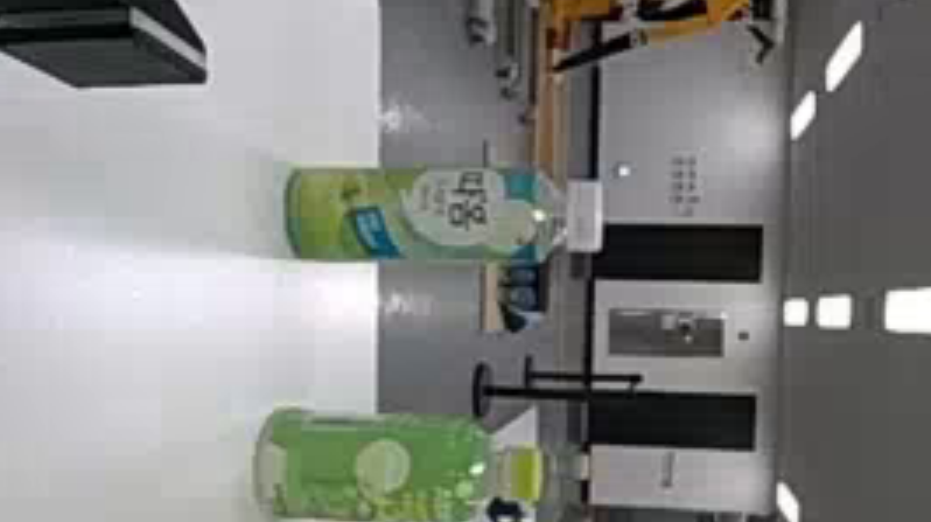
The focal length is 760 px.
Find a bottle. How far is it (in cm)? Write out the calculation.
Pixel: (362, 471)
Edge pixels: (256, 464), (543, 474)
Span in pixels = √((543 - 256)² + (474 - 464)²) = 287 px
Physical span ≈ 15.6 cm
Depth = focal length · physical span / span in pixels = 760 · 15.6 / 287 = 41.3 cm
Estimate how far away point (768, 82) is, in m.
9.29
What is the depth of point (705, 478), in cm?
973.3
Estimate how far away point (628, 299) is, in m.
9.73
